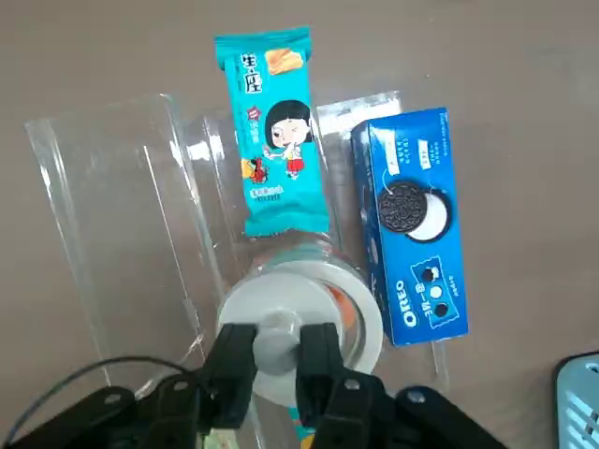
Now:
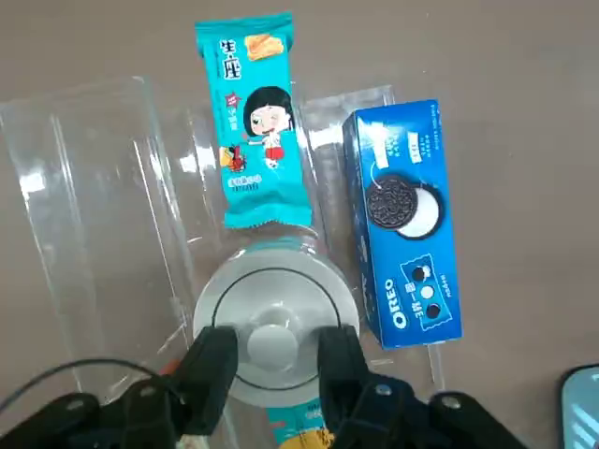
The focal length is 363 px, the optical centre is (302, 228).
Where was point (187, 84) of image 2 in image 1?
[197, 89]
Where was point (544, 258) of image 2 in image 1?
[542, 255]
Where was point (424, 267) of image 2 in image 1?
[433, 268]
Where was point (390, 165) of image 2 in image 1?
[401, 171]
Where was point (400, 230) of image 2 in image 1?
[410, 234]
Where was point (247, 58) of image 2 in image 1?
[268, 72]
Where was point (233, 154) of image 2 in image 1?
[255, 166]
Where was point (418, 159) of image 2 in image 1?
[428, 165]
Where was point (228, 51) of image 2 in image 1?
[249, 66]
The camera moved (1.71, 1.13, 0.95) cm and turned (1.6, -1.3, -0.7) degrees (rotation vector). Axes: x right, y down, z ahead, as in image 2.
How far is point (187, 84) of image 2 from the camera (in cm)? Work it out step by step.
Same point in image 1: (197, 89)
Lens distortion: small
With the camera's turn undone = (197, 89) rotated by (-1.6, 1.3, 0.7) degrees = (209, 100)
Parallax in x = 209 − 187 = 22 px
Pixels from centre = 209 − 302 = -93 px
Depth = (focal length × move right − pixels from centre × move ahead) ÷ parallax = (363 × 1.71 − (-93) × 0.95) ÷ 22 = (620.73 − (-88.35)) ÷ 22 = 709.08 ÷ 22 = 32.2 cm
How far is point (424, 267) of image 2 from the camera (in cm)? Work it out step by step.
Same point in image 1: (433, 268)
Lens distortion: small
With the camera's turn undone = (433, 268) rotated by (-1.6, 1.3, 0.7) degrees = (442, 280)
Parallax in x = 442 − 424 = 18 px
Pixels from centre = 442 − 302 = 140 px
Depth = (focal length × move right − pixels from centre × move ahead) ÷ parallax = (363 × 1.71 − 140 × 0.95) ÷ 18 = (620.73 − 133) ÷ 18 = 487.73 ÷ 18 = 27.1 cm
